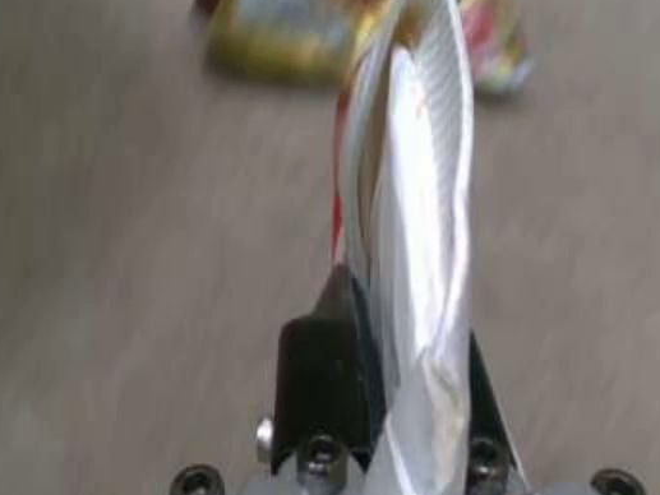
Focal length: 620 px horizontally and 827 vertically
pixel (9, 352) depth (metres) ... 0.20
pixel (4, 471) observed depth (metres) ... 0.18
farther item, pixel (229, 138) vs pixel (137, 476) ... pixel (229, 138)
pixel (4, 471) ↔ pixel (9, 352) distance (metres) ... 0.03
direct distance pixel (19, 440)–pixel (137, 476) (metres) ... 0.04
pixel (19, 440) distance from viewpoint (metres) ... 0.18
